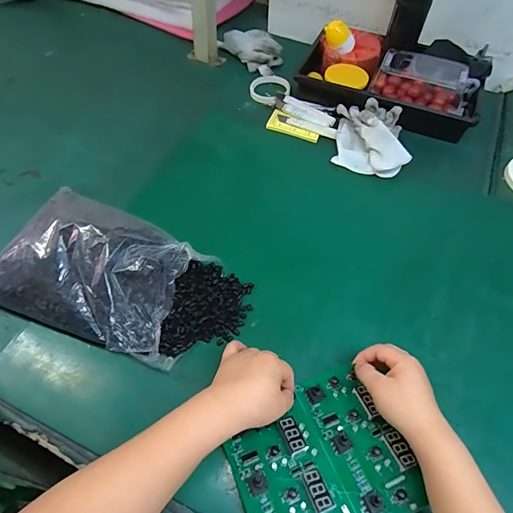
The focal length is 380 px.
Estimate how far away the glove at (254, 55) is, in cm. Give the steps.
Endpoints: (223, 34), (273, 73)
True size ≈ 14.9 cm
Size in pixels = √((273 − 223)² + (73 − 34)²) = 63 px
Distance = focal length × true size ÷ size in pixels = 380 × 14.9 ÷ 63 = 89.9 cm
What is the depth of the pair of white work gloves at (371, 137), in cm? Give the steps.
Endpoints: (331, 158), (412, 158)
True size ≈ 15.4 cm
Size in pixels = 412 − 331 = 81 px
Distance = focal length × true size ÷ size in pixels = 380 × 15.4 ÷ 81 = 72.2 cm
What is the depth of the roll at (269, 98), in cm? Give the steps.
Endpoints: (249, 91), (290, 91)
True size ≈ 9.0 cm
Size in pixels = 290 − 249 = 41 px
Distance = focal length × true size ÷ size in pixels = 380 × 9.0 ÷ 41 = 83.4 cm
